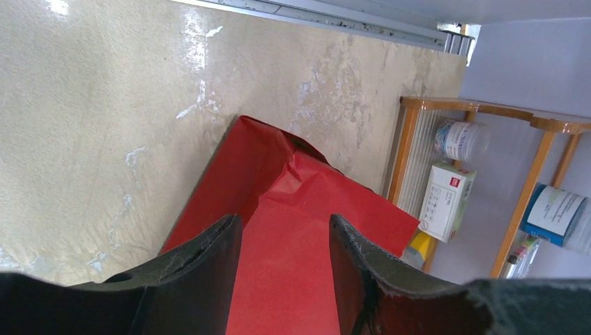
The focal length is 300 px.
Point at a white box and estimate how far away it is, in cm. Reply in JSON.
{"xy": [450, 179], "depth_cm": 43.9}
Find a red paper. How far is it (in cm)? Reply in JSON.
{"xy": [270, 181], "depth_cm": 20.6}
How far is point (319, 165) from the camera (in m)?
0.22
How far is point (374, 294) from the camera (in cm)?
6.4
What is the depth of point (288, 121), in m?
0.29
